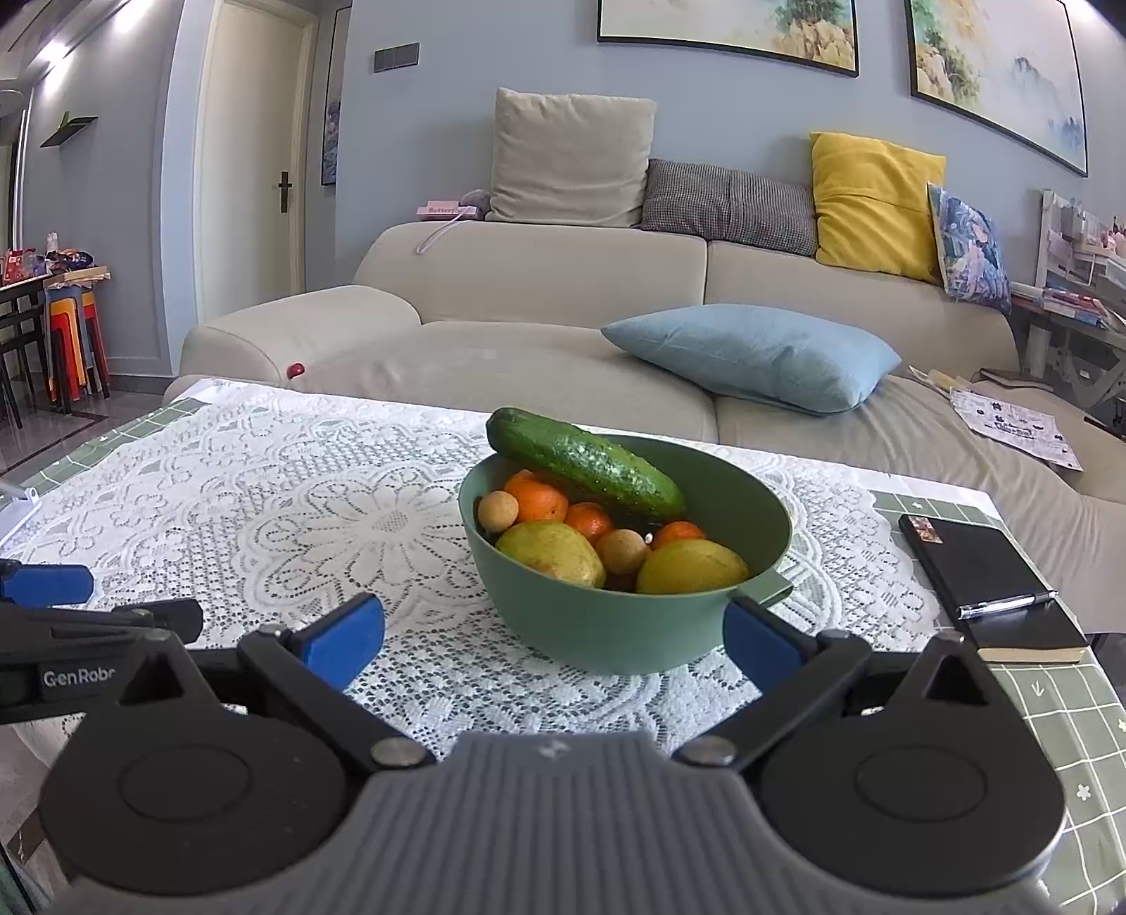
**Suppose the black notebook and a cup placed at the exact middle of the image trade positions. Which way does the cup travel, left or right?**
Right.

**Rotate the picture so its left edge becomes the top. Is the black notebook now above or below the cucumber?**
Below.

